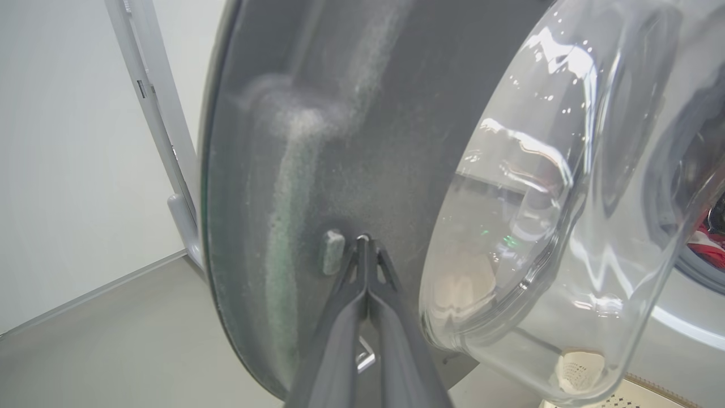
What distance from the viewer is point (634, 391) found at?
0.394 m

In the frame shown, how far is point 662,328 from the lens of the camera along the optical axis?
0.377m
